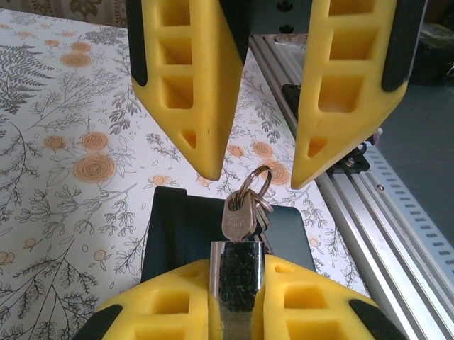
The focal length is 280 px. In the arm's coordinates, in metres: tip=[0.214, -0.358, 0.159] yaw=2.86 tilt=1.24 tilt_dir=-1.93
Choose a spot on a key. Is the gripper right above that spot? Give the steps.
Key: pixel (240, 219)
Spot straight below the gripper: (234, 271)
Error right in the image ≈ -0.002 m
Error up in the image ≈ 0.009 m
Image right, in the arm's axes = (cos(yaw), sin(yaw)) = (cos(2.86), sin(2.86)) = (-0.961, 0.278)
Image up, in the arm's axes = (-sin(yaw), cos(yaw)) = (-0.278, -0.961)
Move = error right × image right + error up × image up = -0.002 × (-0.961, 0.278) + 0.009 × (-0.278, -0.961) = (-0.001, -0.009) m
New position = tip + move = (0.214, -0.358) + (-0.001, -0.009) = (0.213, -0.367) m
Distance to move = √((-0.001)² + (-0.009)²) = 0.009 m
Lined up (within 0.02 m)? 0.009 < 0.02, so yes
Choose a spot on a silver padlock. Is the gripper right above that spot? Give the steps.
Silver padlock: pixel (240, 284)
Spot straight below the gripper: (234, 271)
Error right in the image ≈ -0.003 m
Error up in the image ≈ -0.012 m
Image right, in the arm's axes = (cos(yaw), sin(yaw)) = (cos(2.86), sin(2.86)) = (-0.961, 0.278)
Image up, in the arm's axes = (-sin(yaw), cos(yaw)) = (-0.278, -0.961)
Move = error right × image right + error up × image up = -0.003 × (-0.961, 0.278) + (-0.012) × (-0.278, -0.961) = (0.006, 0.011) m
New position = tip + move = (0.214, -0.358) + (0.006, 0.011) = (0.220, -0.347) m
Distance to move = √(0.006² + 0.011²) = 0.013 m
Lined up (within 0.02 m)? 0.013 < 0.02, so yes
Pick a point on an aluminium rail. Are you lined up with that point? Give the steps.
Aluminium rail: pixel (397, 234)
Spot straight below the gripper: (234, 271)
Error right in the image ≈ 0.227 m
Error up in the image ≈ 0.128 m
Image right, in the arm's axes = (cos(yaw), sin(yaw)) = (cos(2.86), sin(2.86)) = (-0.961, 0.278)
Image up, in the arm's axes = (-sin(yaw), cos(yaw)) = (-0.278, -0.961)
Move = error right × image right + error up × image up = 0.227 × (-0.961, 0.278) + 0.128 × (-0.278, -0.961) = (-0.254, -0.060) m
New position = tip + move = (0.214, -0.358) + (-0.254, -0.060) = (-0.040, -0.418) m
Distance to move = √((-0.254)² + (-0.060)²) = 0.261 m
Lined up (within 0.02 m)? 0.261 ≥ 0.02, so no
